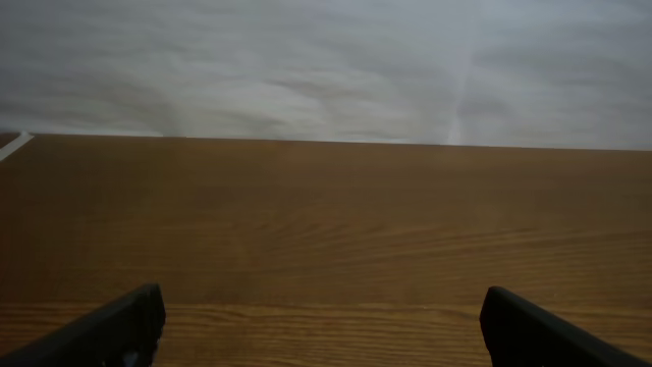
The real-world distance between point (379,145) and point (281,77) is approximately 9 inches.
Comparing point (281,77) and point (57,282), the more distant object is point (281,77).
From where the picture was taken, point (334,56) is about 22 inches away.
The distance from the camera to point (189,140) is 25 inches.
The z-distance from the camera to point (379,145) is 25 inches.
Relative to the camera, point (104,126) sits at a depth of 24 inches.
